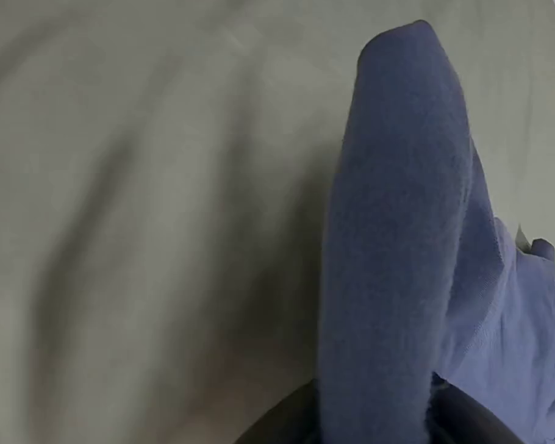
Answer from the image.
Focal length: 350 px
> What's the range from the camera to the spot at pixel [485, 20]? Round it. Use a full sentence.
Looking through the camera, the spot at pixel [485, 20] is about 26 centimeters away.
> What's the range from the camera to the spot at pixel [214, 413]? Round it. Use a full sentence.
Looking through the camera, the spot at pixel [214, 413] is about 10 centimeters away.
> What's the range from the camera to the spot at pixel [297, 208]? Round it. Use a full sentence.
Looking through the camera, the spot at pixel [297, 208] is about 13 centimeters away.
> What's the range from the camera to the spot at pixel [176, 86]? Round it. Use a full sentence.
Looking through the camera, the spot at pixel [176, 86] is about 11 centimeters away.
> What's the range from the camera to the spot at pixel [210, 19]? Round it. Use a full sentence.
Looking through the camera, the spot at pixel [210, 19] is about 11 centimeters away.
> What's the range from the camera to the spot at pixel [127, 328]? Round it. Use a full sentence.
Looking through the camera, the spot at pixel [127, 328] is about 10 centimeters away.
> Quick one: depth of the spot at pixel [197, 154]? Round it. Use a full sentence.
Relative to the camera, the spot at pixel [197, 154] sits at a depth of 11 centimeters.
